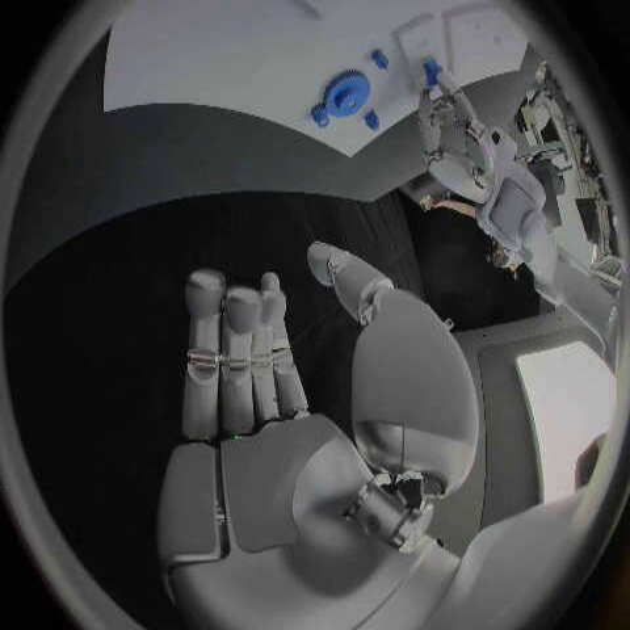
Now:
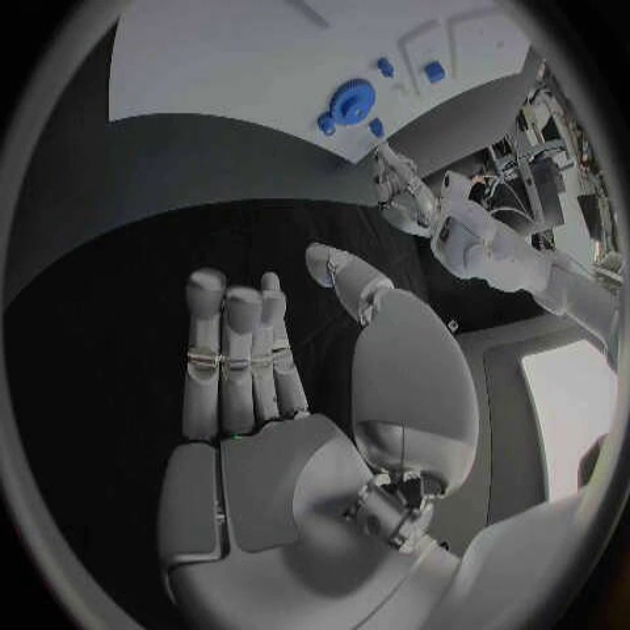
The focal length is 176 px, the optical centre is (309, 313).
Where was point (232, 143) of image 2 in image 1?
[227, 134]
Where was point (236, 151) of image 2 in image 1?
[231, 142]
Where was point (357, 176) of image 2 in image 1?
[353, 170]
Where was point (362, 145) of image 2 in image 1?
[358, 137]
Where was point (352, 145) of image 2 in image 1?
[347, 137]
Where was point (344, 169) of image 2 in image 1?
[339, 163]
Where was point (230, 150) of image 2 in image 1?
[224, 141]
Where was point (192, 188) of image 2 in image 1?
[187, 179]
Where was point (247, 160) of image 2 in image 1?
[242, 151]
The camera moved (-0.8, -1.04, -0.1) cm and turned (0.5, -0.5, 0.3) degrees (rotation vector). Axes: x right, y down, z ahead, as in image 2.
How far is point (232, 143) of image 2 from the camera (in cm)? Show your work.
Same point in image 1: (227, 134)
Lens distortion: too large to triangulate
Depth by eye ~ 16.3 cm
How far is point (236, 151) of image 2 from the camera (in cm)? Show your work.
Same point in image 1: (231, 142)
Lens distortion: too large to triangulate
Depth by eye ~ 17.9 cm
